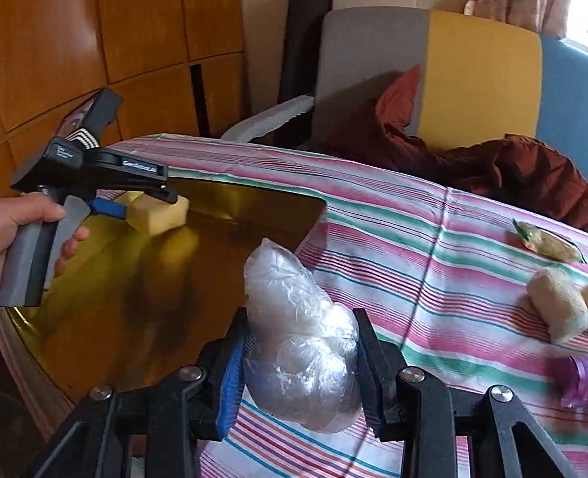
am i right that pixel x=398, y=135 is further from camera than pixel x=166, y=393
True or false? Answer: true
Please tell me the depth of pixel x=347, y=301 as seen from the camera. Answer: 261 mm
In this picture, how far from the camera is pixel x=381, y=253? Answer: 309 mm
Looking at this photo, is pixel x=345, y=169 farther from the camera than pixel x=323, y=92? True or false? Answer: false
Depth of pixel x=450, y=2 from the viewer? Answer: 768 mm
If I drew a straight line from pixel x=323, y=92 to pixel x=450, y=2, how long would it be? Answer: 646 mm
